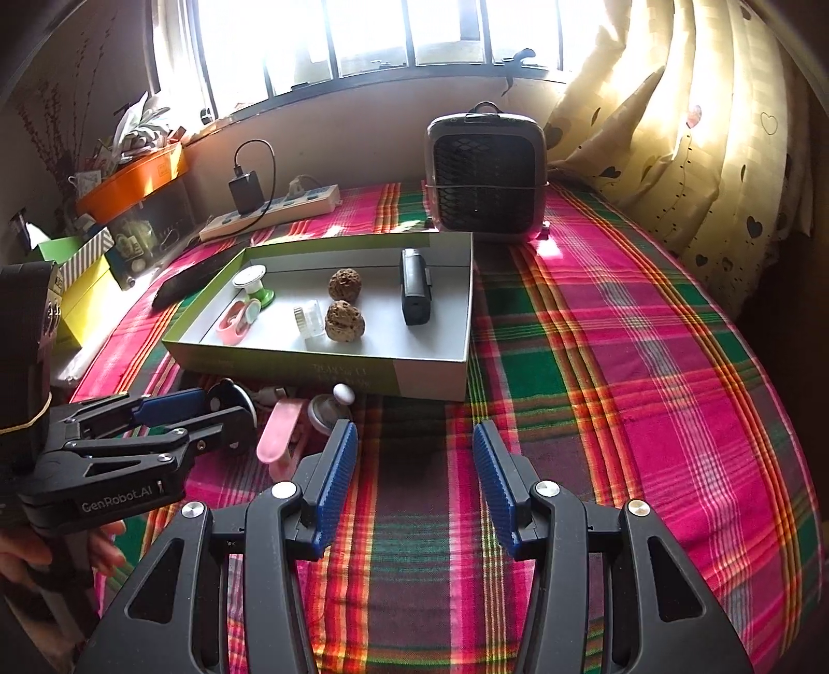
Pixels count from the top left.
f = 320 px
Is the width of the walnut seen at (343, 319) smaller than 1 centimetre?
no
Which direction in the image, down or up, should the walnut be moved toward the small heater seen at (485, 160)?
up
hey, in this photo is the small heater on the left or right side of the walnut?
right
As the frame is displayed, does the small heater sit down or up from the plaid cloth seen at (605, 368)?
up
The camera is staying still. Which way should the plaid cloth seen at (605, 368) move so it's centred from side to side in the photo?
left
